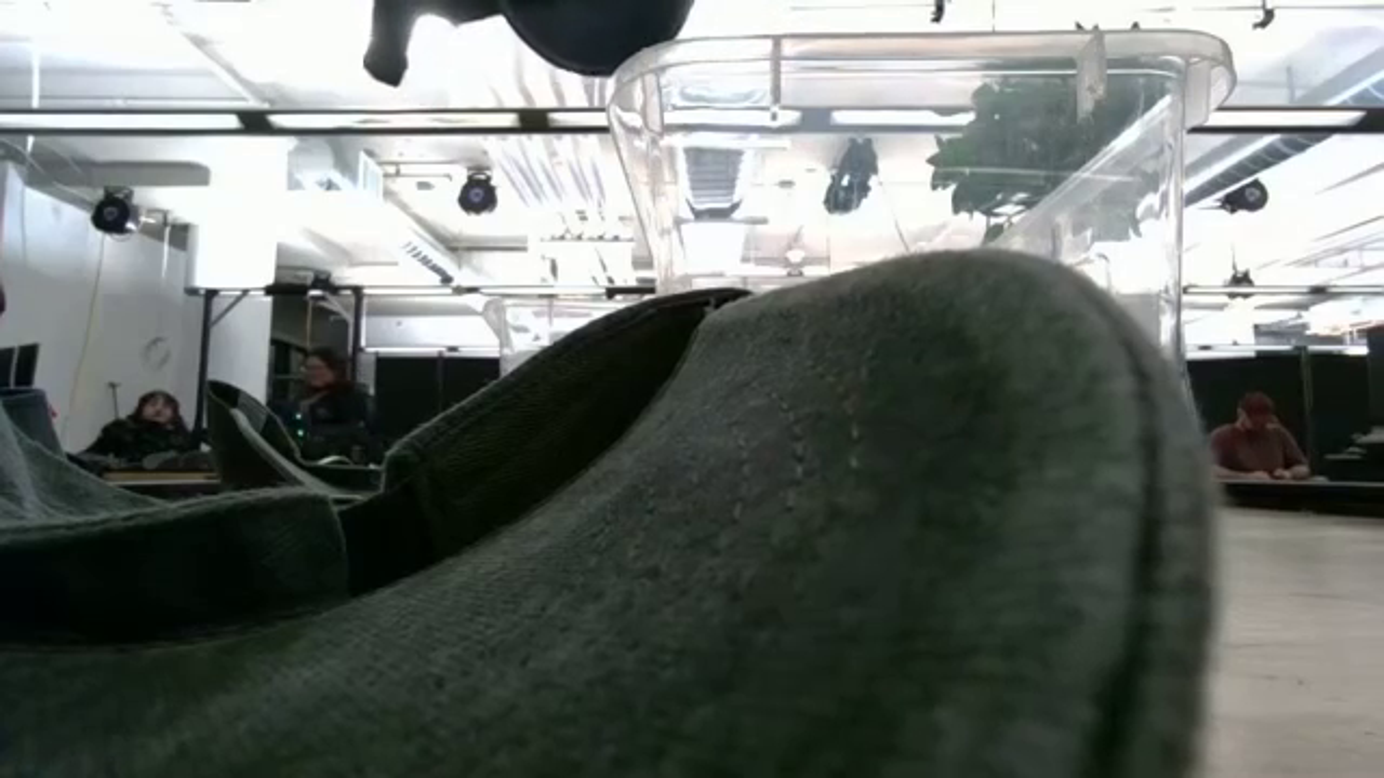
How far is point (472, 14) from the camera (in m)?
0.477
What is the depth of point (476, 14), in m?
0.480
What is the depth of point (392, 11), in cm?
48.1
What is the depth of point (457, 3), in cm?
46.6
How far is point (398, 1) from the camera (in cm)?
47.4
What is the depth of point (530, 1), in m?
0.499
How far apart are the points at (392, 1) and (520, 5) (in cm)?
8.5
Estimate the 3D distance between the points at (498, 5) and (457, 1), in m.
0.029
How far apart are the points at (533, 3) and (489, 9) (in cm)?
3.5
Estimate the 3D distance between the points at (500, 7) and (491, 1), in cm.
1.1
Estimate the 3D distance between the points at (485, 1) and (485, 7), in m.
0.005
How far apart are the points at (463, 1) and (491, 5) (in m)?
0.024
